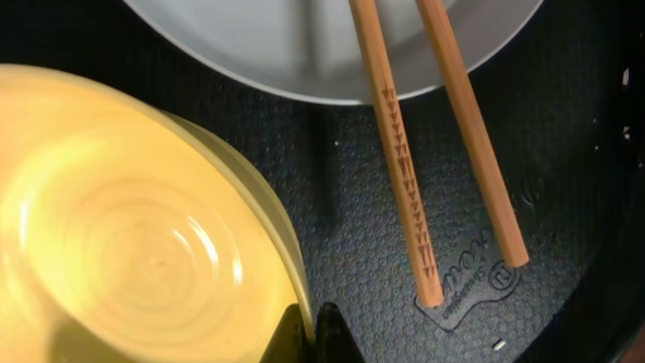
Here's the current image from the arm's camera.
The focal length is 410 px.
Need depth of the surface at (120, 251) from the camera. I'd say 4.8 inches.
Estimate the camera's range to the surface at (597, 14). It's 7.2 inches away.
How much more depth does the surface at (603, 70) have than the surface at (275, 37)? My estimate is 1.6 inches.
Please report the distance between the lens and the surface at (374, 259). Estimated at 6.6 inches.
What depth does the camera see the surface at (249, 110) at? That's 5.9 inches.
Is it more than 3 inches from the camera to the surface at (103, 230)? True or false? True.
